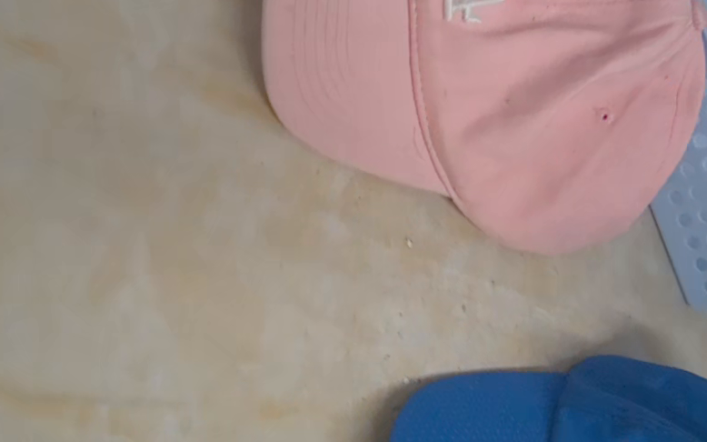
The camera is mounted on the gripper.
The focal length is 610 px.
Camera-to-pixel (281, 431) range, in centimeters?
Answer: 27.0
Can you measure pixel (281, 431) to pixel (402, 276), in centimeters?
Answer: 9.1
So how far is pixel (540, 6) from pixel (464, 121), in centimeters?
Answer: 6.0
